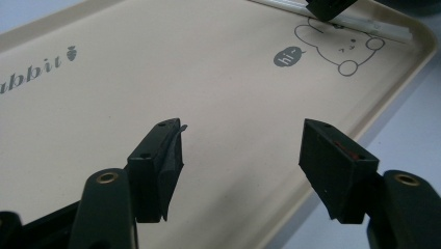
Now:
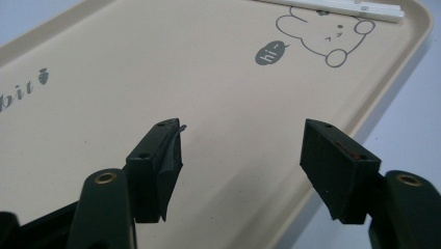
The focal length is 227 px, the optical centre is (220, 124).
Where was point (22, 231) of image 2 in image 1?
on the gripper
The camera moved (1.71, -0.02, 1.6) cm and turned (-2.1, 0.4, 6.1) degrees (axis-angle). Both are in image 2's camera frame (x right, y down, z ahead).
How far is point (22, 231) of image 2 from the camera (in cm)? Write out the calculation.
Same point in image 1: it moves with the camera, so can't triangulate
Depth by eye: about 6.0 cm
